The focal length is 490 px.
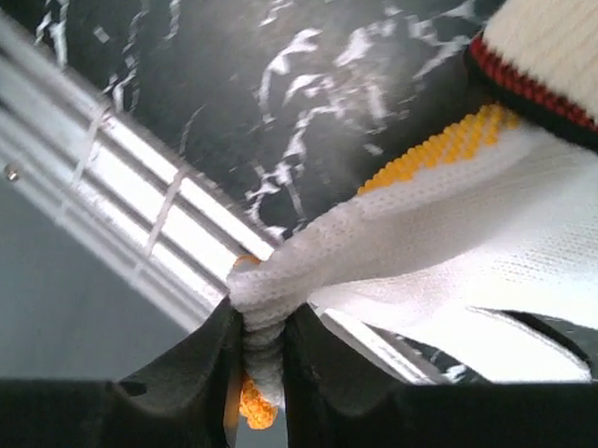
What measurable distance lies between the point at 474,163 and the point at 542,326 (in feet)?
0.27

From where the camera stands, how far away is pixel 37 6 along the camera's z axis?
0.681 ft

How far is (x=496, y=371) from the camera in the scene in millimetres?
199

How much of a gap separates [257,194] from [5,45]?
0.470 ft

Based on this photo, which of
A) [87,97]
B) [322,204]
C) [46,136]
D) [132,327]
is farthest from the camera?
[132,327]

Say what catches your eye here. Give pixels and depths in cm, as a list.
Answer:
- metal rail (112, 173): 24.1 cm
- white glove (472, 230): 16.1 cm

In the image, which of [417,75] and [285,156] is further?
[285,156]

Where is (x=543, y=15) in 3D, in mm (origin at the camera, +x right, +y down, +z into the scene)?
(55, -47, 113)

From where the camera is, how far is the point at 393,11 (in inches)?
6.06

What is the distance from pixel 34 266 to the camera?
0.31 metres

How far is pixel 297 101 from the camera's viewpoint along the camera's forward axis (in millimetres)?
182

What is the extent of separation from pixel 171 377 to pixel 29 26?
206 mm

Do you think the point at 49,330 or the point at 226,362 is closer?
the point at 226,362

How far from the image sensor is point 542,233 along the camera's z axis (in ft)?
0.53

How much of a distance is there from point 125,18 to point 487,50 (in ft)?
0.47

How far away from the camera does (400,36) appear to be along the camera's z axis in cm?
15.7

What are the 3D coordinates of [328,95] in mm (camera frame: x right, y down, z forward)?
(10, -46, 176)

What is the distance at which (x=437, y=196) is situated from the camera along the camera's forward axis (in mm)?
147
